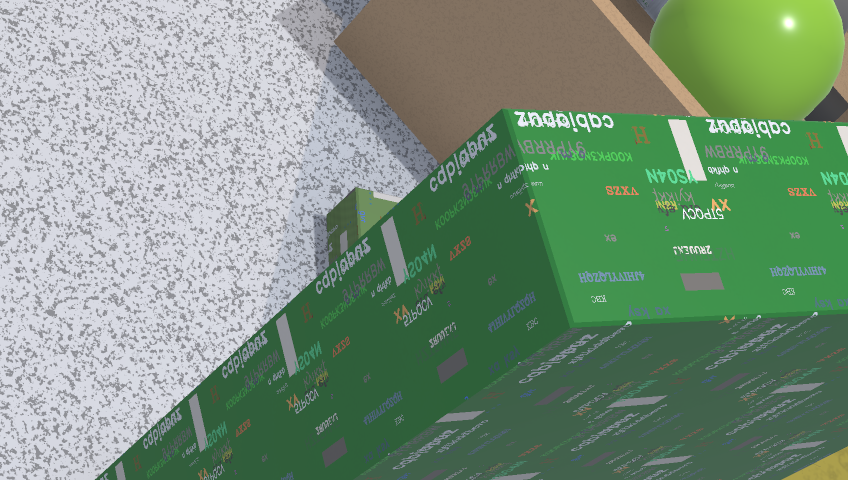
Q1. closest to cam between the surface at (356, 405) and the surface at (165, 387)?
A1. the surface at (356, 405)

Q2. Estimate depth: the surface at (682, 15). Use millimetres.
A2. 690 millimeters

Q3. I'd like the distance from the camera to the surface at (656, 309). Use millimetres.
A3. 373 millimeters

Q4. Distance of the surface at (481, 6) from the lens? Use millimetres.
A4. 682 millimeters

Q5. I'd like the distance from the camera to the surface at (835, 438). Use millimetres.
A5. 542 millimeters

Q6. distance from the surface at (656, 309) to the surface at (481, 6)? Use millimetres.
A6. 328 millimeters

